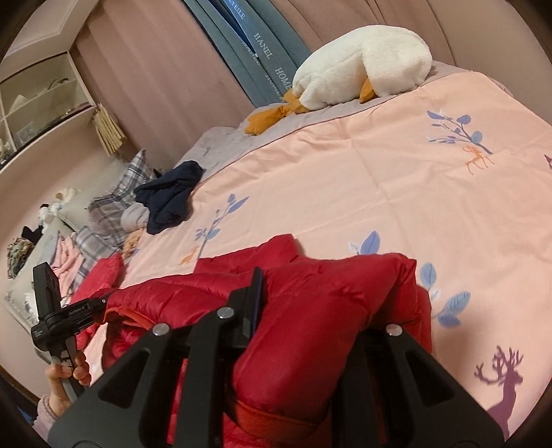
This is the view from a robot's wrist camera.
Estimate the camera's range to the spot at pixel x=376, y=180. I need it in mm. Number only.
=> 319
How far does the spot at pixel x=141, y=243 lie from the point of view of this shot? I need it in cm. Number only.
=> 79.0
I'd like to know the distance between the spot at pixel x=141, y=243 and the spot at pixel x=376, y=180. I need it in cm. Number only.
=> 90.7
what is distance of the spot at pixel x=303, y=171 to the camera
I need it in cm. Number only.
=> 48.3
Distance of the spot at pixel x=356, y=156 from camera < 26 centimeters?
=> No.
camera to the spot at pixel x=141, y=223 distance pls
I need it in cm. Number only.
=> 84.6
